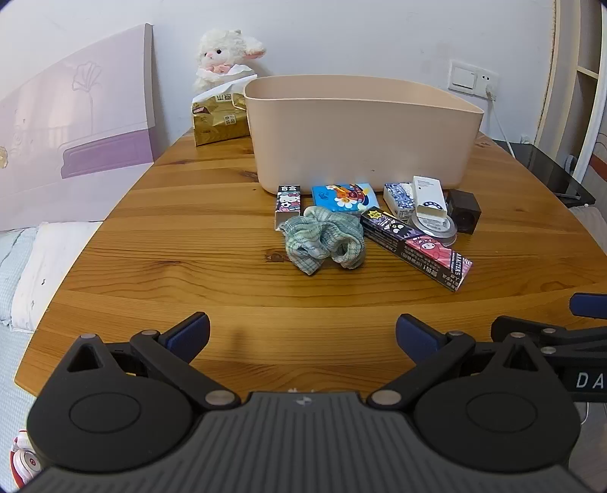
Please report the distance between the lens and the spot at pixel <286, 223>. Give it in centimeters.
That's 22.6 cm.
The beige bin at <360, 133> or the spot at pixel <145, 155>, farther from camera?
The spot at pixel <145, 155> is the more distant one.
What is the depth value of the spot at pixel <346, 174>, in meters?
0.298 m, roughly.
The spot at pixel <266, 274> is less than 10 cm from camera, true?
no
